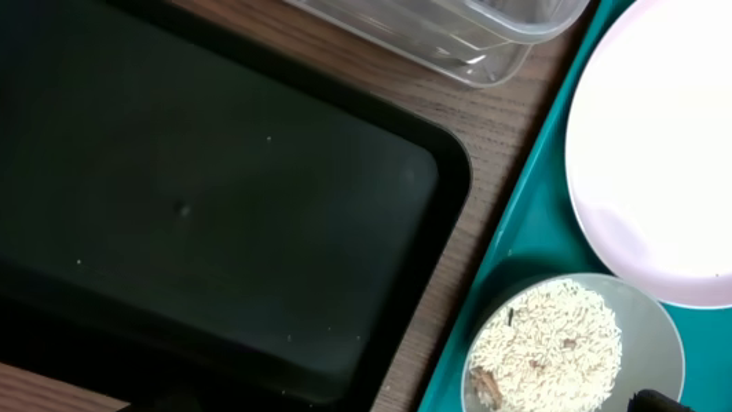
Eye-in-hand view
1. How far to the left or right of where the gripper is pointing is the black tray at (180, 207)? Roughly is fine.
13cm to the left
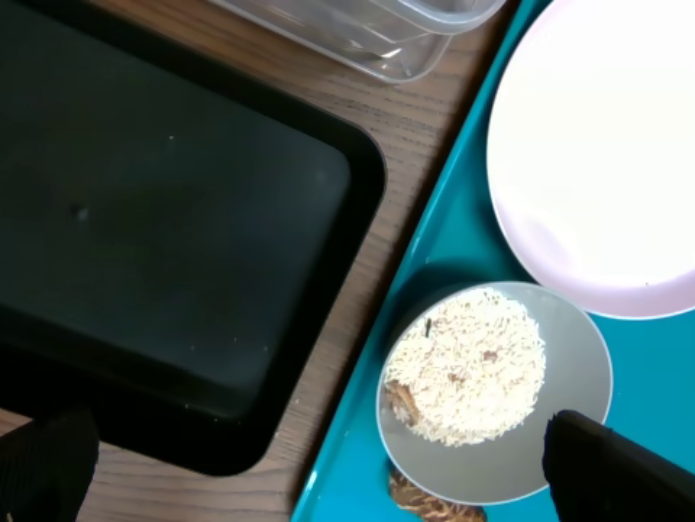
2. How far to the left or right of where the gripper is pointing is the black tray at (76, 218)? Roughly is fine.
13cm to the left
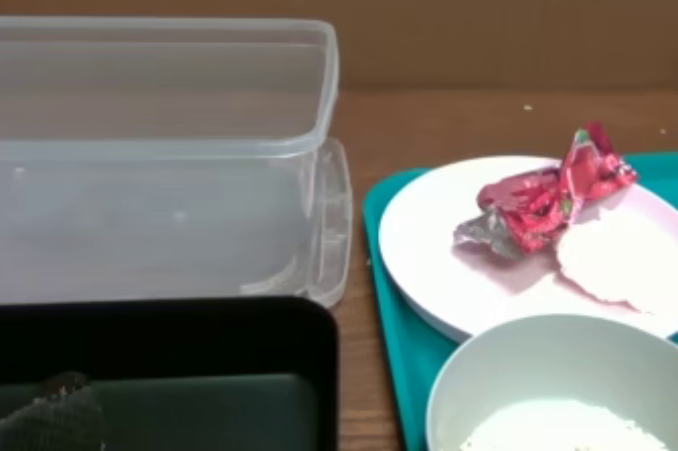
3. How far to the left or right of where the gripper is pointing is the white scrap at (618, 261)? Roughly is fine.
12cm to the right
